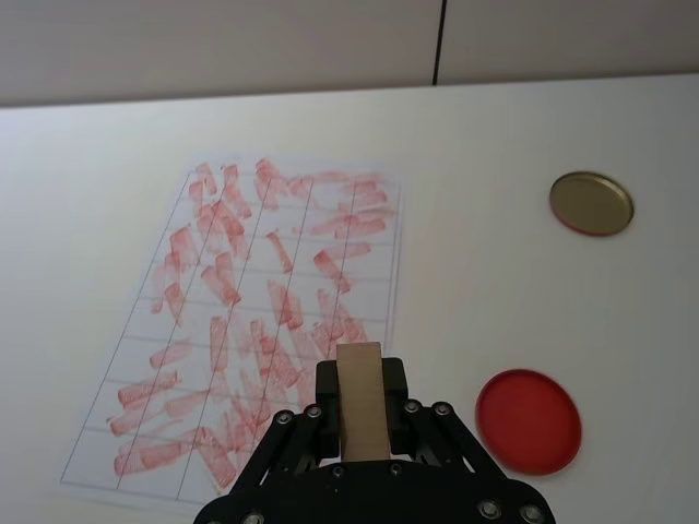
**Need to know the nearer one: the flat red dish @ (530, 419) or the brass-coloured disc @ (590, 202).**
the flat red dish

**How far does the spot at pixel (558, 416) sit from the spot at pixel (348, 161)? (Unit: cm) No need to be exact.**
around 27 cm

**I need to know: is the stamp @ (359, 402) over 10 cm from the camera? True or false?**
true

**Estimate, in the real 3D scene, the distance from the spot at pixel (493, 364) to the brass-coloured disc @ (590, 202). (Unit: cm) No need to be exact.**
around 17 cm

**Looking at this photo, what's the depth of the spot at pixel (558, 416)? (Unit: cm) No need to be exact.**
around 27 cm

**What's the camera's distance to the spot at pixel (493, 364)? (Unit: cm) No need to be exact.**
around 30 cm

